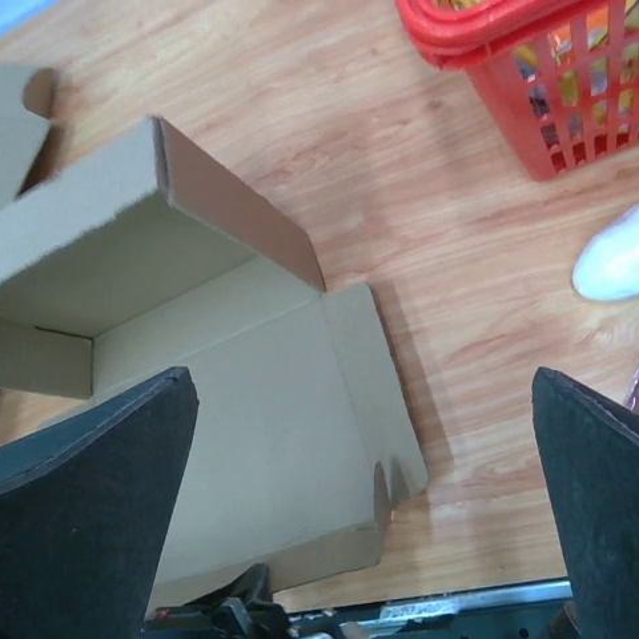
Is the horizontal gap from the red basket at pixel <586, 92> to the right edge bigger than half the image width?
=> no
Should a centred tool travel away from or towards the right side of the frame to grab the red basket at pixel <586, 92>?
=> towards
